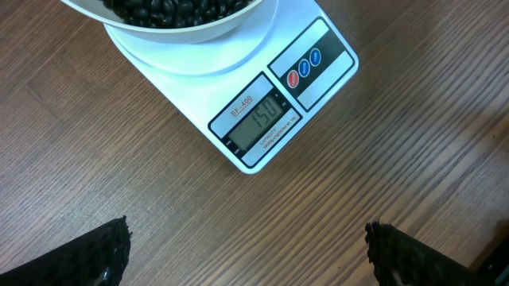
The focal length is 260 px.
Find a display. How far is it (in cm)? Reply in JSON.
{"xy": [257, 122], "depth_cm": 22.6}
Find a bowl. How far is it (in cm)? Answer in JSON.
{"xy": [196, 34], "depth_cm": 14.3}
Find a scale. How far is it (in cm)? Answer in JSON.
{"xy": [250, 82], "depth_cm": 22.1}
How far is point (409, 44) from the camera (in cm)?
26.6
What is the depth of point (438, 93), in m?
0.272
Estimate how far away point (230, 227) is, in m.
0.246
